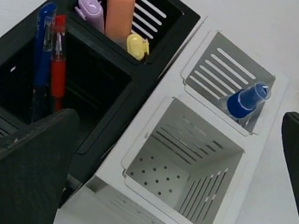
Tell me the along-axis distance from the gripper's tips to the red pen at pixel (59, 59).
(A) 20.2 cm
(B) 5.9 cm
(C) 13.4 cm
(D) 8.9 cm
(D) 8.9 cm

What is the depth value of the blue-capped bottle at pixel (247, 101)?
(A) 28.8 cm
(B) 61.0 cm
(A) 28.8 cm

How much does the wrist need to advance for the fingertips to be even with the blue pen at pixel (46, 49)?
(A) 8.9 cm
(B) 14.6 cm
(A) 8.9 cm

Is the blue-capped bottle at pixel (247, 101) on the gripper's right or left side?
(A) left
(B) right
(B) right

